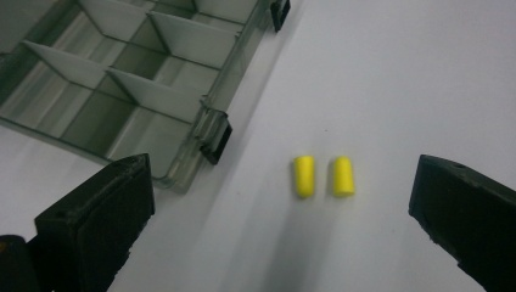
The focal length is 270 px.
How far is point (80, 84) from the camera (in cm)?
19.7
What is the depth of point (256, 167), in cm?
17.6
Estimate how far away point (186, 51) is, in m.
0.196
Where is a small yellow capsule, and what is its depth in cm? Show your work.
Location: (303, 162)
Opposite edges: (304, 156), (304, 197)
Span in pixels = 197 - 156 = 41 px
Physical span ≈ 2.5 cm
Distance = focal length · physical span / span in pixels = 270 · 2.5 / 41 = 16.5 cm
